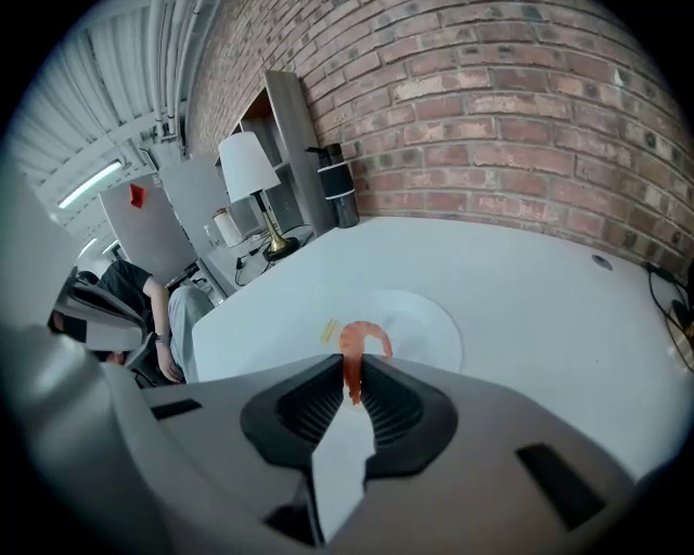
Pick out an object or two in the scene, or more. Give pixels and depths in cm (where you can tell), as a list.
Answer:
- clear round plate (423, 325)
- orange curled shrimp (360, 340): 12.4 cm

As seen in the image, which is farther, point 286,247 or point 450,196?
point 286,247

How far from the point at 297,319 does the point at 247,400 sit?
0.617 feet

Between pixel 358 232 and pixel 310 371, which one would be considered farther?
pixel 358 232

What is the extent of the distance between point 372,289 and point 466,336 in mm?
139

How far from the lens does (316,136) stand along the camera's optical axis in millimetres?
466

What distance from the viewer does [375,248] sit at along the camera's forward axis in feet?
1.146

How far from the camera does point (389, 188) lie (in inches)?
17.64

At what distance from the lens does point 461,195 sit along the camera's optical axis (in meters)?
0.338

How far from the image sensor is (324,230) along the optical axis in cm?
59.1

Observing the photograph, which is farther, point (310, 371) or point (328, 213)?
point (328, 213)

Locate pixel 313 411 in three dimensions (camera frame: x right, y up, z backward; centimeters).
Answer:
(-2.0, -6.9, -6.8)

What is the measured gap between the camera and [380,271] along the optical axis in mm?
278

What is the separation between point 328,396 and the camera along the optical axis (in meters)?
0.084

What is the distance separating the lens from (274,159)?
0.584m

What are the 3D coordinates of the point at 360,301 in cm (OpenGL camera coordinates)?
(1.1, -3.4, -21.5)

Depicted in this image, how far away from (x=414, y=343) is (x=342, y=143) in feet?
1.893

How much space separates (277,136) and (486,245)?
0.834 meters
